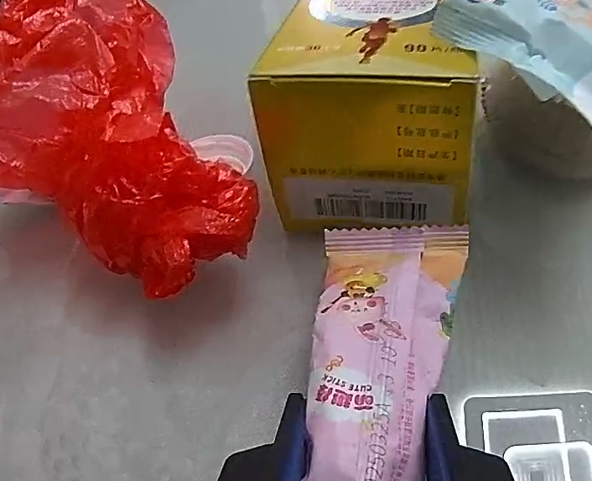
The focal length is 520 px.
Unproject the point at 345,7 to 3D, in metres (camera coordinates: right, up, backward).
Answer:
(0.016, 0.084, -0.174)

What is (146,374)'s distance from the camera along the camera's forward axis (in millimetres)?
161

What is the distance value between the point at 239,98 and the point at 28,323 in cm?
15.7

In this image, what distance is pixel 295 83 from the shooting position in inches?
5.62

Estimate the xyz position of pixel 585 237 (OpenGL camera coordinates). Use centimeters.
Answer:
(10.6, 0.3, -17.0)

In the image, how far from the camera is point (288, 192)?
172 millimetres

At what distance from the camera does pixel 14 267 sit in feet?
0.69

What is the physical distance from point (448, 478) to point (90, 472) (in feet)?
0.37

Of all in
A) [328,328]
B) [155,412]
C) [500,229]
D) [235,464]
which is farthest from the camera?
[500,229]

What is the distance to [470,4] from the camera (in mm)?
135

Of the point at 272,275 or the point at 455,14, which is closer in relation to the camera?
the point at 455,14

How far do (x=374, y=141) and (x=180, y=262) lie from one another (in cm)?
6.5

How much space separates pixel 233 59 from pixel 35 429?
0.786 ft

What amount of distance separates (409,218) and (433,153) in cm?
2.9

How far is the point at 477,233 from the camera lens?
0.590ft

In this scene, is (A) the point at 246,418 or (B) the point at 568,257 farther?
(B) the point at 568,257

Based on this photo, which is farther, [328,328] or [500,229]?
[500,229]

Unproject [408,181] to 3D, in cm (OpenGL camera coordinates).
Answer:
(3.4, 1.8, -15.6)

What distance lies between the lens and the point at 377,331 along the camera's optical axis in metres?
0.12

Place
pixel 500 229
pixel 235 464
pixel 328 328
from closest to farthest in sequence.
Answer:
pixel 235 464 < pixel 328 328 < pixel 500 229

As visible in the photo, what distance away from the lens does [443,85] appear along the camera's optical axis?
131mm

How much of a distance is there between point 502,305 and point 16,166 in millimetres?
178

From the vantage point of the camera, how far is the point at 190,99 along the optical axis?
282 mm
